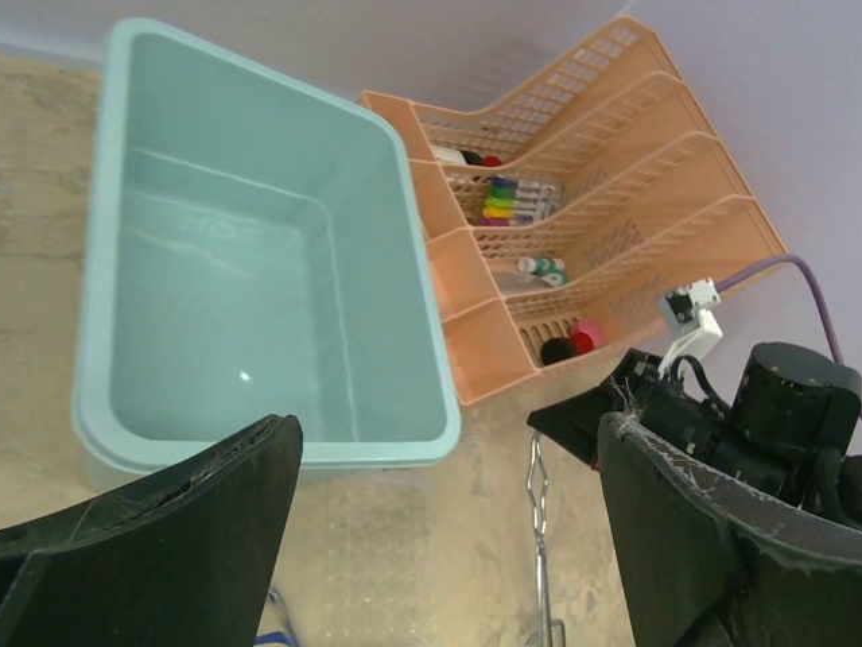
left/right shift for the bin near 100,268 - Left 17.2 centimeters
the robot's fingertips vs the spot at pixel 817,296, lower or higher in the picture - Lower
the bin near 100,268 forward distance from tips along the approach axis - 12.5 centimeters
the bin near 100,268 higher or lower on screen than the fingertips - Higher
